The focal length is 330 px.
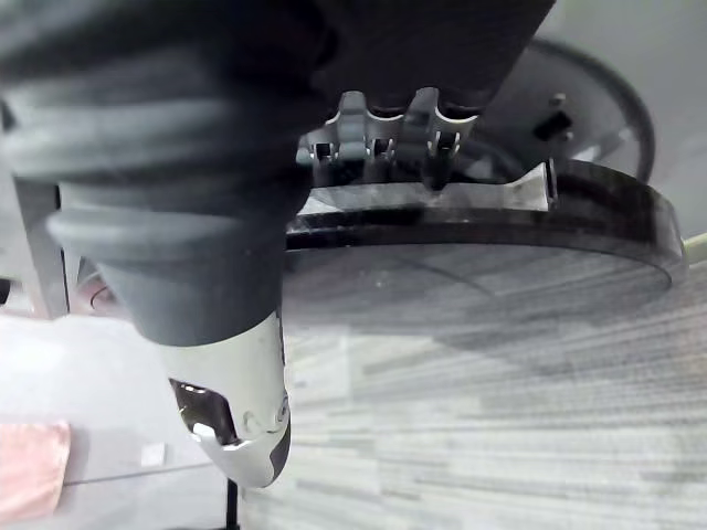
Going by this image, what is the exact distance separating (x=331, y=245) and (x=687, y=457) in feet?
1.863

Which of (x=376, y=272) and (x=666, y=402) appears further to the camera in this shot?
(x=666, y=402)

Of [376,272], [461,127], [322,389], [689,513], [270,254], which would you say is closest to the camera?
[270,254]

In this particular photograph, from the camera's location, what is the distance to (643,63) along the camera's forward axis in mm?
220

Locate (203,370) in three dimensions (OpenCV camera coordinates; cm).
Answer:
(-2.9, 1.9, 6.9)

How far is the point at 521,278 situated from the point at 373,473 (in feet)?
2.639

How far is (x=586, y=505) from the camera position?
48.9 centimetres

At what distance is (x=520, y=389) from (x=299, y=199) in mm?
653

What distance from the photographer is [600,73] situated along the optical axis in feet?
0.739

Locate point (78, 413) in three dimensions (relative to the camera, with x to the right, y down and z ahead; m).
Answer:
(-0.999, 0.514, 1.254)

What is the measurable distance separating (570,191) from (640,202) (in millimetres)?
38

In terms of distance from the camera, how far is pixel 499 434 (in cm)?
61.3

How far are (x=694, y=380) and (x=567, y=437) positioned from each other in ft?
0.618

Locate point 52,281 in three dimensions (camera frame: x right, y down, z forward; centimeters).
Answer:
(-21.8, 0.3, 24.9)

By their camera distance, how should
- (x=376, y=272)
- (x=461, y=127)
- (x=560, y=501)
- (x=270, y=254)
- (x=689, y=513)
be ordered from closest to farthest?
(x=270, y=254)
(x=461, y=127)
(x=376, y=272)
(x=689, y=513)
(x=560, y=501)

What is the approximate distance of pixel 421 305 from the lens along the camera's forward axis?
29.1cm

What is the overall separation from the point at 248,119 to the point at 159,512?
169.1 centimetres

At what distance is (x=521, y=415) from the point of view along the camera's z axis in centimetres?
58.3

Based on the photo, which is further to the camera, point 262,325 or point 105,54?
point 262,325

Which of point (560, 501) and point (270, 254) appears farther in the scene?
point (560, 501)

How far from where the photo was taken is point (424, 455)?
2.461 feet

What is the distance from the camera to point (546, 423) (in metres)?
0.550

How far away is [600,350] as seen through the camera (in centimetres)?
49.7
